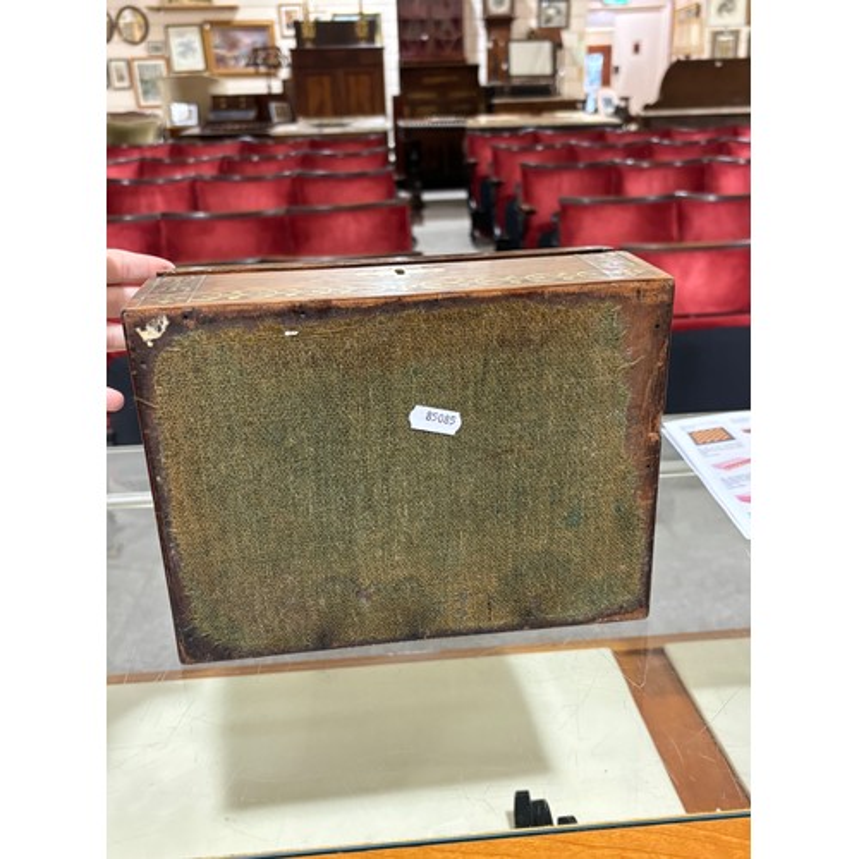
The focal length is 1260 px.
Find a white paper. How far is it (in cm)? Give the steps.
Position in the image: (718, 457)
Endpoints: (698, 418), (749, 538)
Span in pixels = √((749 − 698)² + (538 − 418)²) = 130 px
Real span ≈ 9.3 cm
Depth = focal length × real span / span in pixels = 1260 × 9.3 / 130 = 90.1 cm
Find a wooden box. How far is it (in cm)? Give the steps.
Position in the image: (402, 447)
Endpoints: (150, 473), (660, 416)
Span in pixels = √((660 − 150)² + (473 − 416)²) = 513 px
Real span ≈ 26.5 cm
Depth = focal length × real span / span in pixels = 1260 × 26.5 / 513 = 65.1 cm
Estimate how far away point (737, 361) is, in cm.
124.6
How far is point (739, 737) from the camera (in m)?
0.75
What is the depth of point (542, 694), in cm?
79.9
